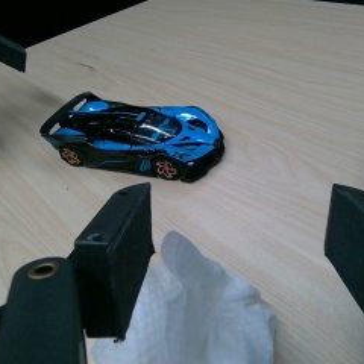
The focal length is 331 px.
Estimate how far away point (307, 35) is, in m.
0.420
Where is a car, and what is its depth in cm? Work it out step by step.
Position in the image: (137, 140)
Edges: (43, 123), (224, 149)
Apparent size = √((224 − 43)² + (149 − 123)²) = 183 px
Real size ≈ 15.3 cm
Depth = focal length × real size ÷ apparent size = 331 × 15.3 ÷ 183 = 27.7 cm
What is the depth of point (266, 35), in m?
0.440
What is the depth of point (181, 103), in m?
0.335
